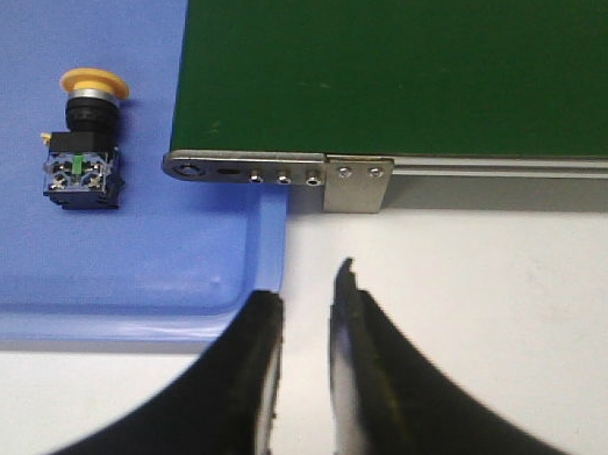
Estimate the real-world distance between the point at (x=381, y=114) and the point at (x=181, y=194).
0.132 m.
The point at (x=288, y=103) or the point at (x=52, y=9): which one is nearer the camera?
The point at (x=288, y=103).
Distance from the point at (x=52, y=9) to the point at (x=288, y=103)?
0.214 m.
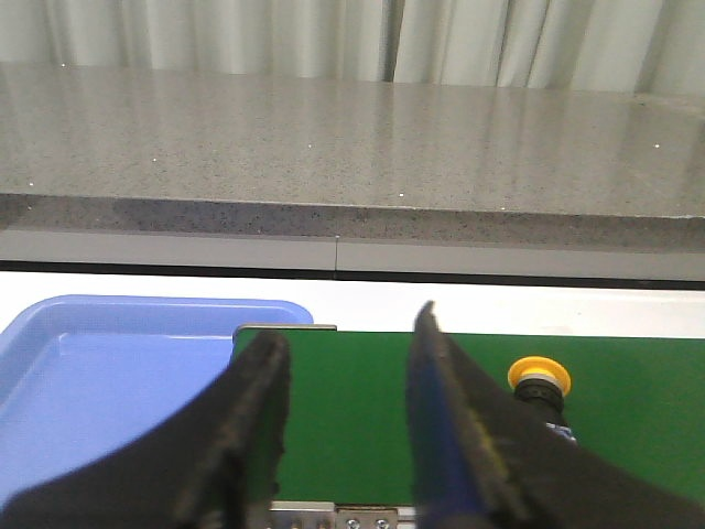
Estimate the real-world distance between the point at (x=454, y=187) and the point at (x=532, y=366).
0.296 m.
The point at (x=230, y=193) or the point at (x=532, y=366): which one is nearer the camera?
The point at (x=532, y=366).
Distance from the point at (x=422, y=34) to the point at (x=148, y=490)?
1.092 m.
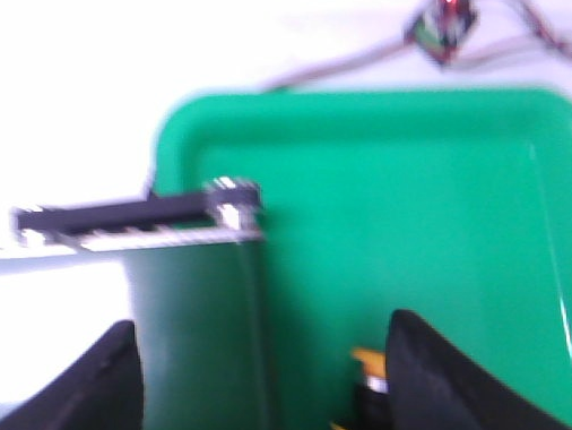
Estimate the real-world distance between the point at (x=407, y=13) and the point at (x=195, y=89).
0.151 m.
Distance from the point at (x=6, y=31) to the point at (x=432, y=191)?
0.272 m.
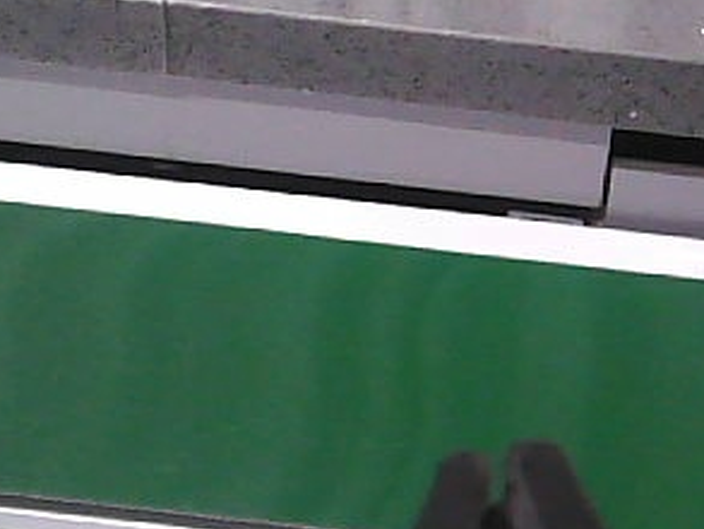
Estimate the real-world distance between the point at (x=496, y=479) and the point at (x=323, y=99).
0.489 m.
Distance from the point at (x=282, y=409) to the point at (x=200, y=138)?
0.304 m.
